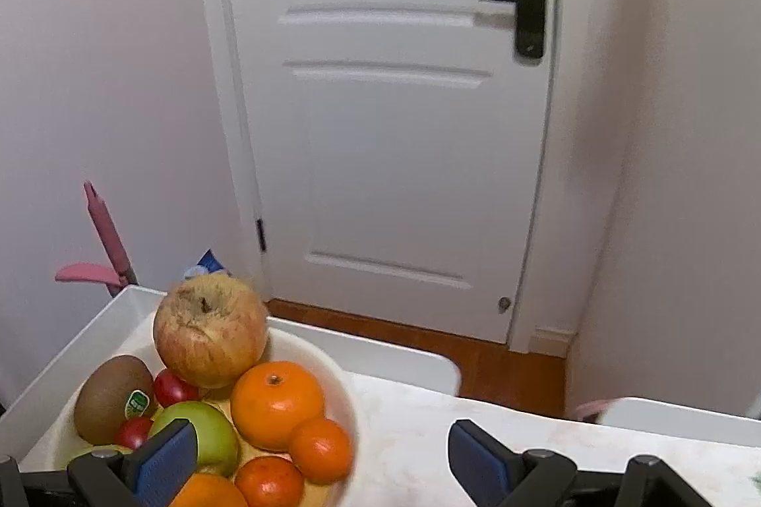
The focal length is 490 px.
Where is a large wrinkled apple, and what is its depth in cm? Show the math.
Position in the image: (212, 329)
Edge pixels: (166, 365), (255, 292)
Span in pixels = √((255 - 166)² + (365 - 292)²) = 115 px
Physical span ≈ 7.0 cm
Depth = focal length × physical span / span in pixels = 490 × 7.0 / 115 = 29.8 cm
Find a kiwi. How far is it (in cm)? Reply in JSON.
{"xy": [105, 395], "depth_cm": 28.4}
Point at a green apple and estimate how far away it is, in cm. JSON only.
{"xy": [215, 436], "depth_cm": 25.7}
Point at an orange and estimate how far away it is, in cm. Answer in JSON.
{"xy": [277, 395], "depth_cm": 28.0}
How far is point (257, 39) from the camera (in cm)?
105.7
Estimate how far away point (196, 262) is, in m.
1.282
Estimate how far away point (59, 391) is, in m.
0.324
